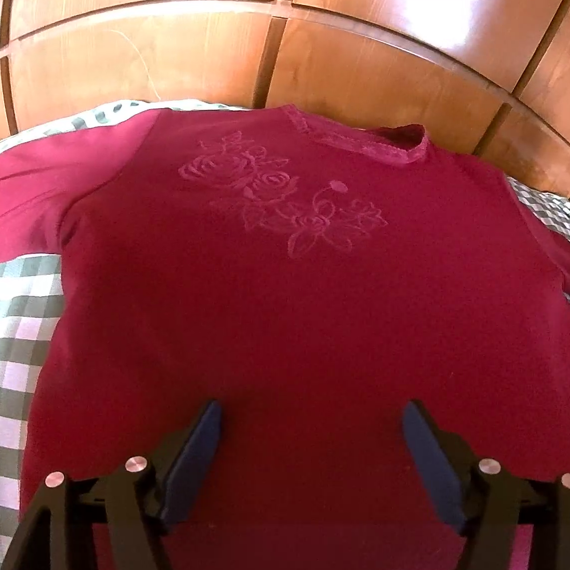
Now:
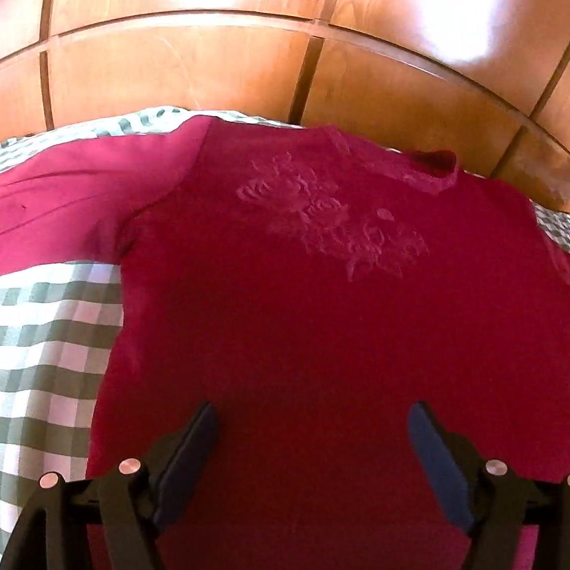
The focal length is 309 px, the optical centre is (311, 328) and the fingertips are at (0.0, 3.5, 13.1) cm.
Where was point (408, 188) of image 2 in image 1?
[368, 160]
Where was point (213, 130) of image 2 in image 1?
[165, 117]
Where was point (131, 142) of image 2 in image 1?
[79, 136]
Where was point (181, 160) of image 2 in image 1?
[126, 146]
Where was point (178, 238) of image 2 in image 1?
[116, 222]
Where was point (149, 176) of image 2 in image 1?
[92, 166]
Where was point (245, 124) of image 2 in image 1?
[202, 110]
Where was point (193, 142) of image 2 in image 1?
[141, 129]
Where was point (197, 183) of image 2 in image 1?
[139, 167]
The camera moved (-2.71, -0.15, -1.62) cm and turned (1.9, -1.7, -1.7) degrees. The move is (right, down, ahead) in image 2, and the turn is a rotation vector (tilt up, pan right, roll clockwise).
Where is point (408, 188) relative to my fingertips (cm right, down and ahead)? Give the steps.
Same point in image 1: (368, 160)
Lens distortion: too large to triangulate
Depth by eye ≈ 24.1 cm
Right of the camera ≈ 8.6 cm
Down from the camera ≈ -12.2 cm
Offset = (right, down, depth) − fingertips = (8.6, -12.2, 24.1) − (0.0, 3.5, 13.1) = (8.6, -15.7, 11.0) cm
If I closed now, would that point be between the fingertips? no
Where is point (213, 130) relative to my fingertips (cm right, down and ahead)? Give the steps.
Same point in image 1: (165, 117)
Lens distortion: too large to triangulate
Depth by eye ≈ 21.9 cm
Right of the camera ≈ -8.5 cm
Down from the camera ≈ -17.2 cm
Offset = (right, down, depth) − fingertips = (-8.5, -17.2, 21.9) − (0.0, 3.5, 13.1) = (-8.5, -20.7, 8.8) cm
If I closed now, would that point be between the fingertips? no
